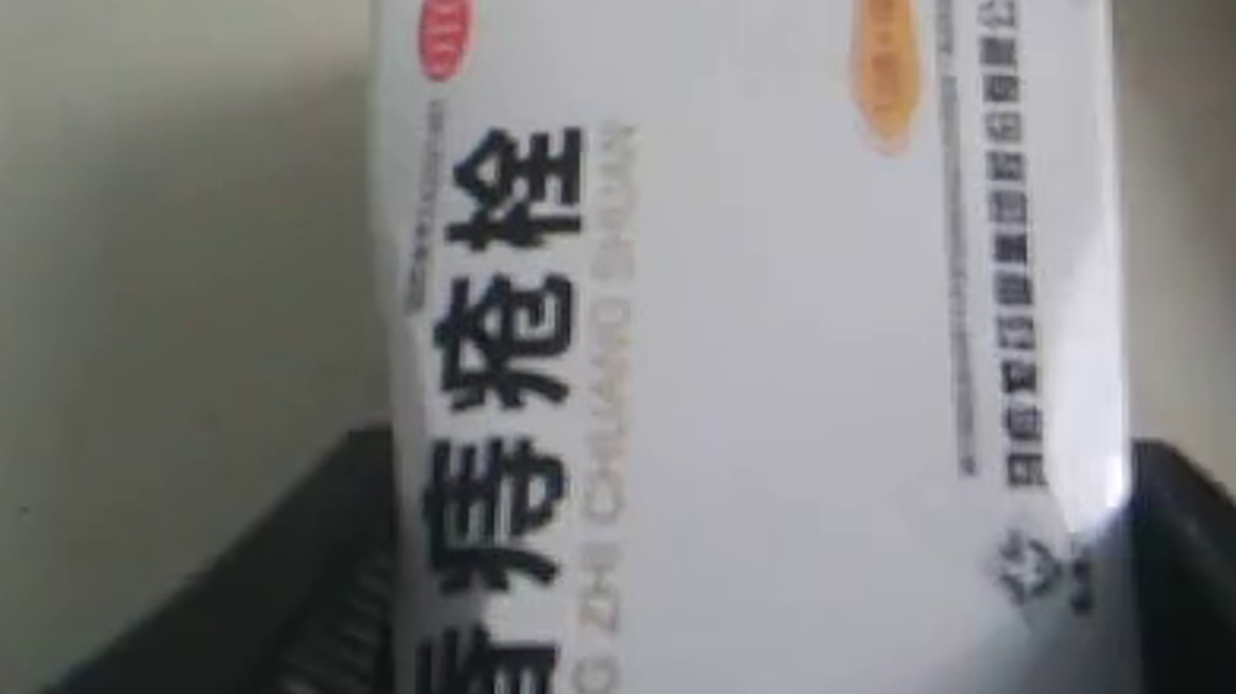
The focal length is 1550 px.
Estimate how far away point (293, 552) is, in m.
0.093
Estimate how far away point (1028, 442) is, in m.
0.100
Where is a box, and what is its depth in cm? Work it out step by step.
Location: (746, 179)
Opposite edges: (400, 449), (1121, 415)
Size in pixels = √((1121 − 400)² + (449 − 415)²) = 722 px
True size ≈ 4.7 cm
Depth = focal length × true size / size in pixels = 1550 × 4.7 / 722 = 10.1 cm
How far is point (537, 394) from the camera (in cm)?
10.1
